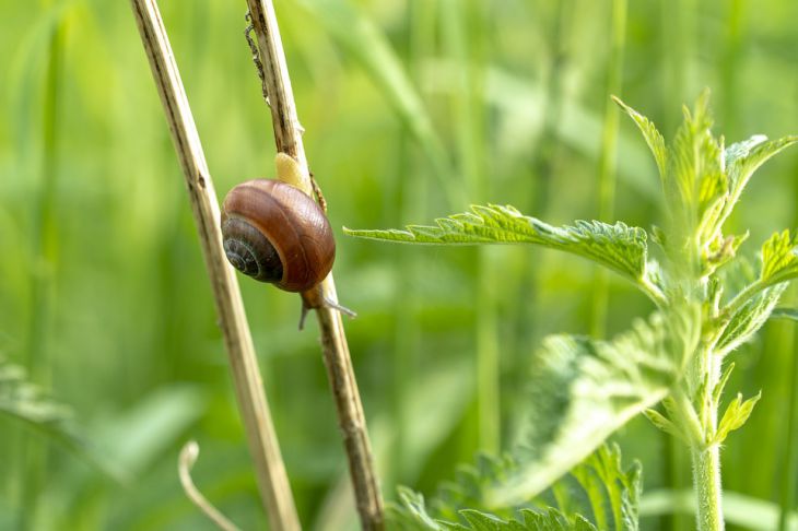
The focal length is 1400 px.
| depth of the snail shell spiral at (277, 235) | 0.232 metres |
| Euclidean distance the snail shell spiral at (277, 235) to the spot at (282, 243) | 0.002 metres |
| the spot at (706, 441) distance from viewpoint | 0.189 metres |
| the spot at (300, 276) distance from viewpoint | 0.229 metres |
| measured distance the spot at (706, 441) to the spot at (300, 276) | 0.074 metres |
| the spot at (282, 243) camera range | 0.231 metres |
